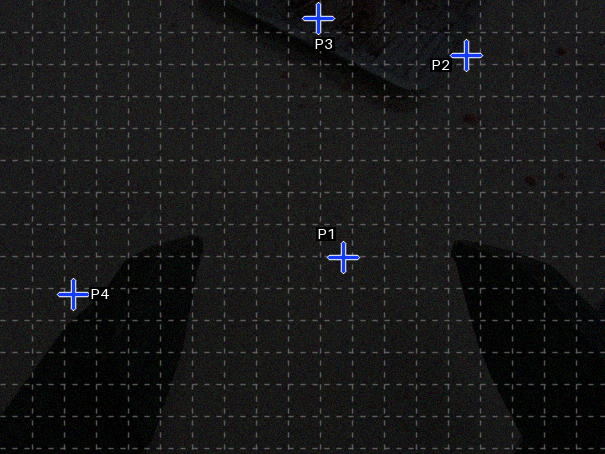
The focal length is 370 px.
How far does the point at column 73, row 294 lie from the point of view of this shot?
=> 11.5 cm.
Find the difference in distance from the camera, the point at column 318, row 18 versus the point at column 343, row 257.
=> 8.4 cm.
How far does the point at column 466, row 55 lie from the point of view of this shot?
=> 24.3 cm.
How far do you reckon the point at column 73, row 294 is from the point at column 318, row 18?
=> 19.9 cm.
